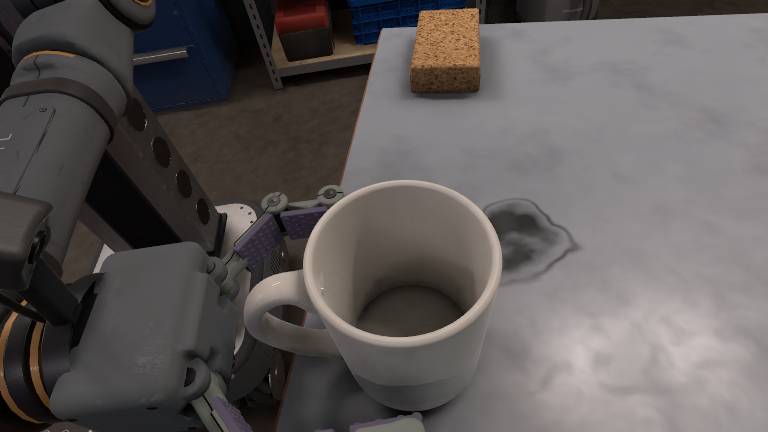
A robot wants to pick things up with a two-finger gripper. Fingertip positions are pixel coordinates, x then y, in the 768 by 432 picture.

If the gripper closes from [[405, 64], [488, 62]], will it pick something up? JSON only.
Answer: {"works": true}

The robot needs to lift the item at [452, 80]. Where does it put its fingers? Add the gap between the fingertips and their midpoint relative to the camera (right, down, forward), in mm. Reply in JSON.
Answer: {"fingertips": [[406, 58], [489, 55]], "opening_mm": 83, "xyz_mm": [64, -160, 414]}

